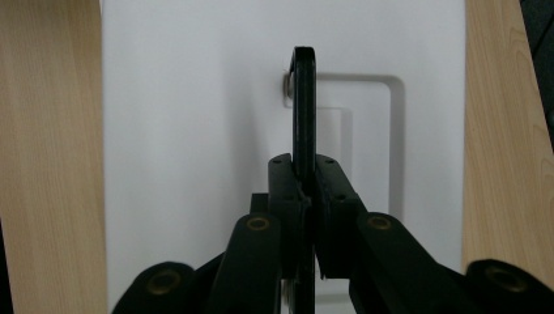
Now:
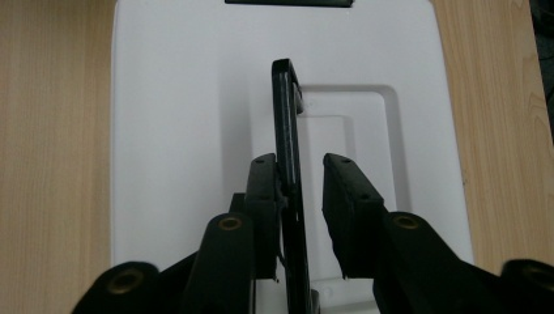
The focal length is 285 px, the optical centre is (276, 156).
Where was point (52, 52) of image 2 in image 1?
[41, 49]
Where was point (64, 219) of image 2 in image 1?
[81, 202]
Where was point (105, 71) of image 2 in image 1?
[94, 60]
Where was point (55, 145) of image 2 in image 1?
[61, 137]
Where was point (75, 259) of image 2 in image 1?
[97, 237]
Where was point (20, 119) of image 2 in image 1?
[24, 117]
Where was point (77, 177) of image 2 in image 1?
[86, 163]
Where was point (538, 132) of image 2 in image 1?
[521, 66]
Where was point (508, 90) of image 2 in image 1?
[489, 28]
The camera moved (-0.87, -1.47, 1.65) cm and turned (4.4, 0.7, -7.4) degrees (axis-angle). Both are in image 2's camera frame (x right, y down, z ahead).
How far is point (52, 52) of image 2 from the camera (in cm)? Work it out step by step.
Match in image 1: (41, 49)
Lens distortion: small
Corrected for the turn = (41, 49) rotated by (-4.4, -0.7, 7.4) degrees = (56, 44)
Disparity in y = 44 - 52 = -8 px, too small to triangulate
Estimated depth ≈ 26.7 cm
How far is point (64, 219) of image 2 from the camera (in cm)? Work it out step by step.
Match in image 1: (81, 202)
Lens distortion: small
Corrected for the turn = (81, 202) rotated by (-4.4, -0.7, 7.4) degrees = (68, 199)
Disparity in y = 199 - 219 = -20 px
Pixels from centre = 199 - 156 = 43 px
Depth = (focal length × move down - pixels from centre × move ahead) / disparity = (285 × (-1.47) - 43 × 1.65) / (-20) = (-418.95 - 70.95) / (-20) = -489.9 / (-20) = 24.5 cm
